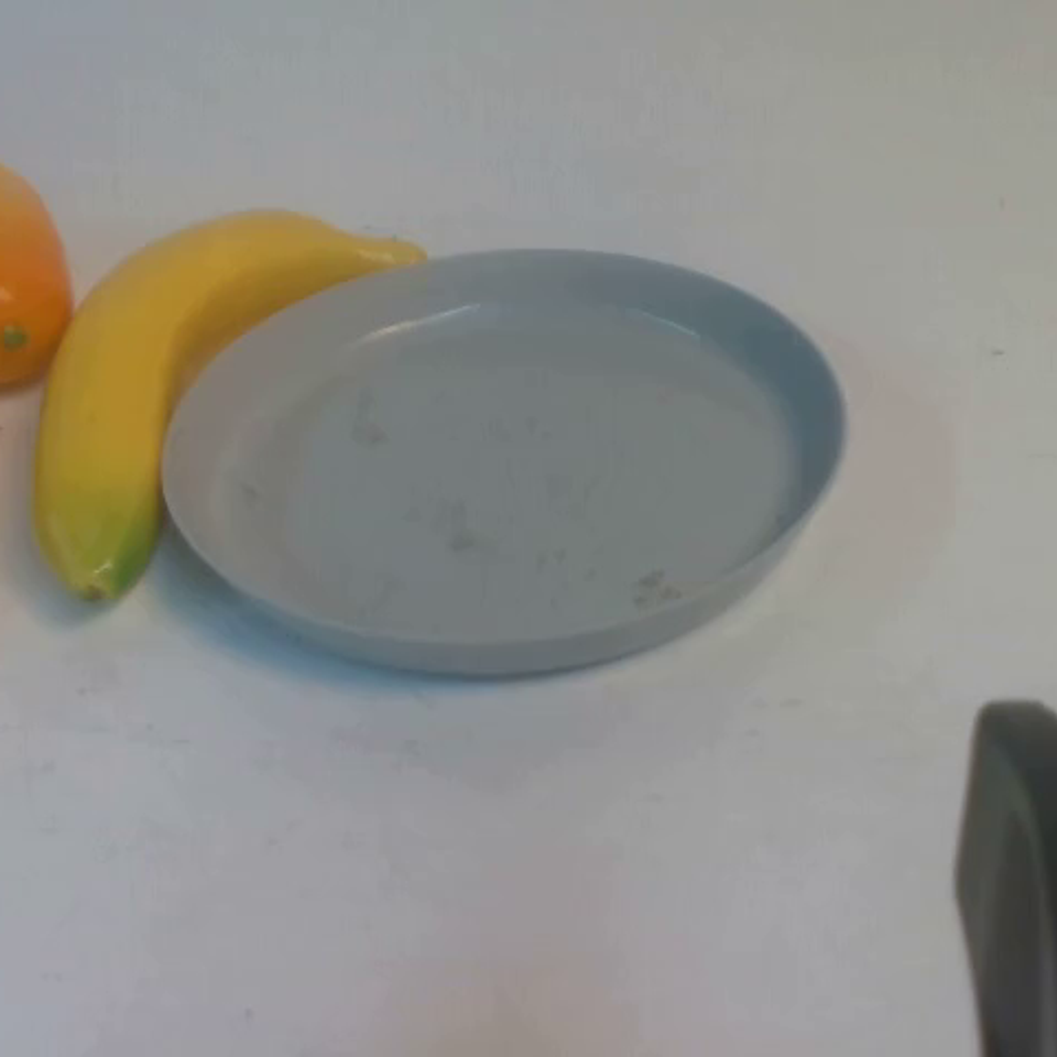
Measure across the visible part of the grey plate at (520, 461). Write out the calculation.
Physical size ≈ 17.7 cm
Edges: (166, 462), (835, 462)
Apparent size = 835 - 166 = 669 px
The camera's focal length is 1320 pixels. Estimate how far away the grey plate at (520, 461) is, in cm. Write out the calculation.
Depth = focal length * physical size / apparent size = 1320 * 17.7 / 669 = 34.9 cm
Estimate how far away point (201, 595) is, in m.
0.336
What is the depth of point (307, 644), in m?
0.320
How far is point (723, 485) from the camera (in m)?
0.358
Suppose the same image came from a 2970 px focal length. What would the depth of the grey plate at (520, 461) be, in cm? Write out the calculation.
Depth = focal length * physical size / apparent size = 2970 * 17.7 / 669 = 78.6 cm
